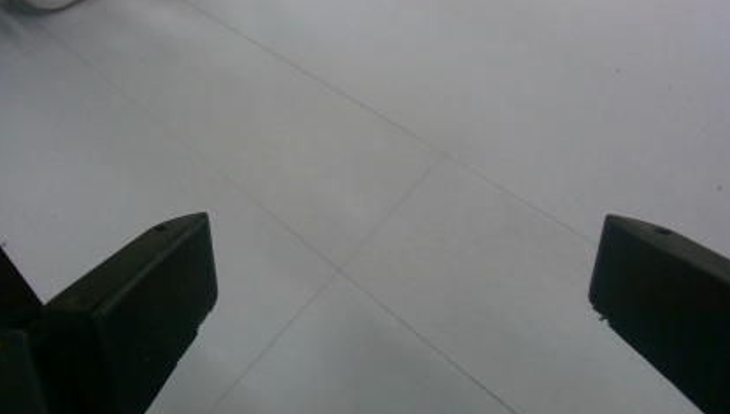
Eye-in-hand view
**Question:** Between pixel (662, 46) and pixel (688, 253), which is nearer the lens?
**Answer:** pixel (688, 253)

**Question:** Do you think pixel (27, 71) or pixel (439, 158) is closer to the camera?
**Answer:** pixel (439, 158)

**Question:** What's the spatial distance between pixel (502, 74) and pixel (662, 46)?
**Answer:** 11 cm

